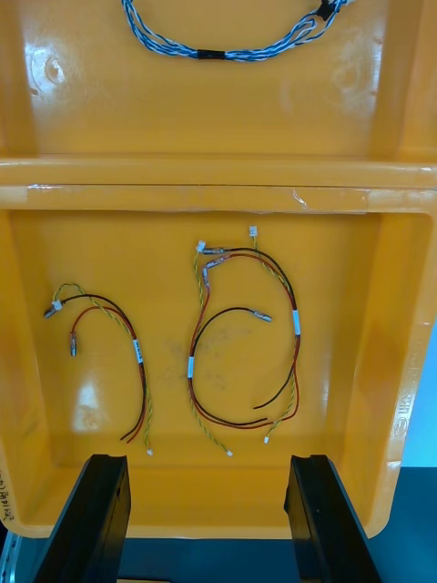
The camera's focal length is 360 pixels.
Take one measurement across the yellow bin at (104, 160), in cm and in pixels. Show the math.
Physical span ≈ 38.9 cm
Edge pixels: (218, 62), (218, 536)
Apparent span = 536 - 62 = 474 px
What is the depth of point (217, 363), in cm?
33.3
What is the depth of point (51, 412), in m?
0.35
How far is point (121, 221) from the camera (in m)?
0.29
